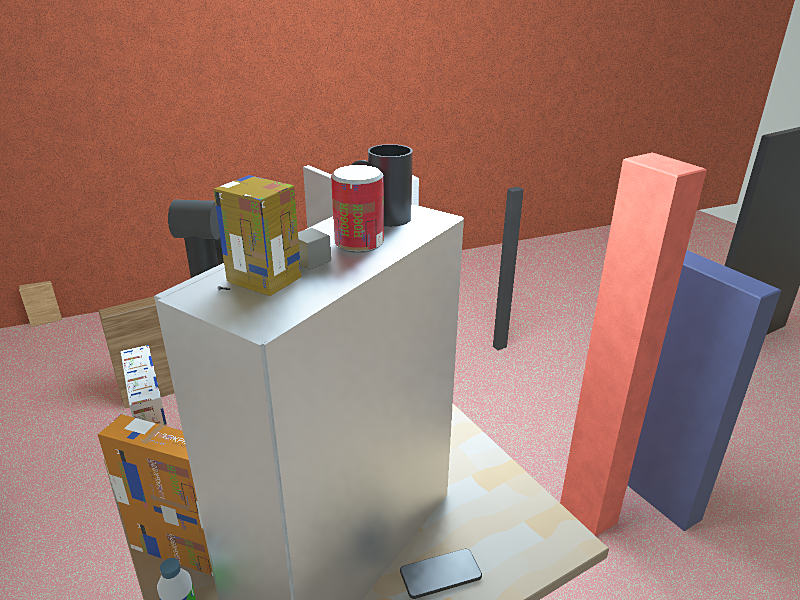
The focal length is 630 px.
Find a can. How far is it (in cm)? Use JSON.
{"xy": [358, 208], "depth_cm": 88.2}
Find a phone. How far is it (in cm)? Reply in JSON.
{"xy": [440, 573], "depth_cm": 116.9}
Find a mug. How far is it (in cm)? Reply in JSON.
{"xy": [393, 180], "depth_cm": 96.8}
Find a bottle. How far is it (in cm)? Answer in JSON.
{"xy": [174, 582], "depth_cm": 102.5}
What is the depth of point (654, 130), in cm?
464.3
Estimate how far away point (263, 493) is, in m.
0.841
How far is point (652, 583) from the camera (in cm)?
215.3
